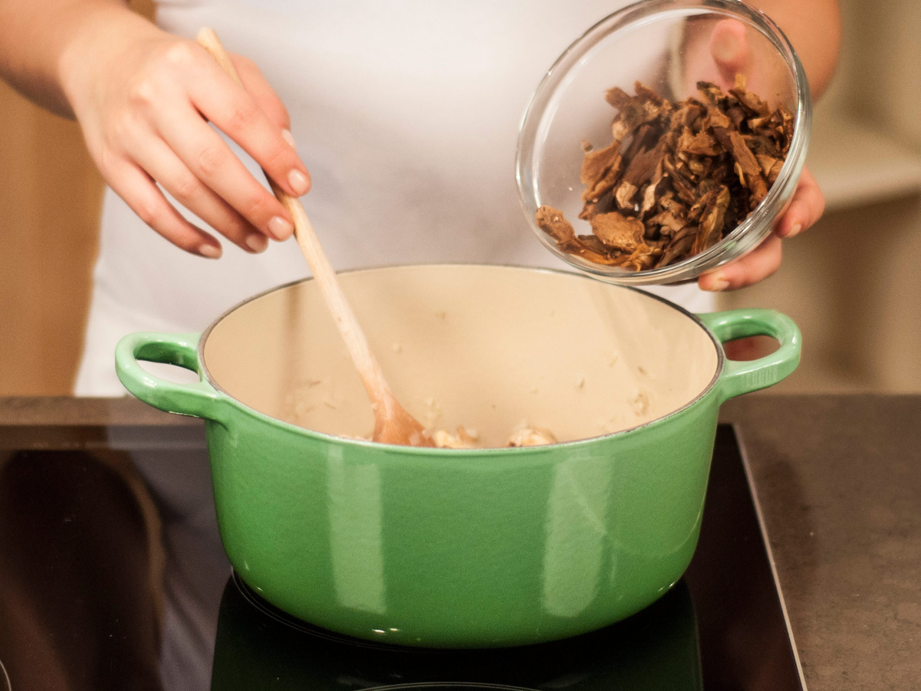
which of the green pot and the wooden spoon does the camera see from farther away
the wooden spoon
How far would I have to move to get from the wooden spoon at column 337, row 305 to the green pot at column 462, row 500 in a straight line? Measure in inches. A rough figure will do. Write numbers in words.
seven inches
The green pot — real length? Measure in inches. A rough figure will do. Write numbers in words.
eleven inches
